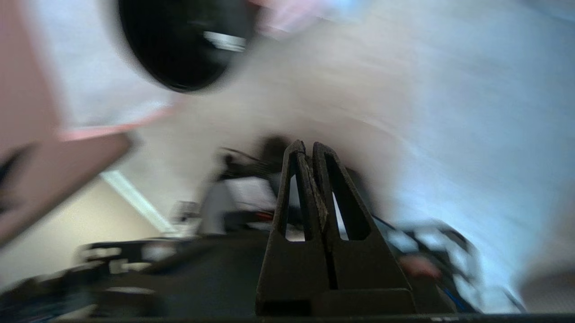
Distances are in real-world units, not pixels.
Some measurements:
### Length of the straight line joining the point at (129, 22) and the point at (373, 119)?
Around 61.4 cm.

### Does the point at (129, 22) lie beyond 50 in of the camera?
No.

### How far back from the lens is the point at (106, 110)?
Around 77.3 cm.

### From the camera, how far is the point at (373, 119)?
Around 79.8 cm.

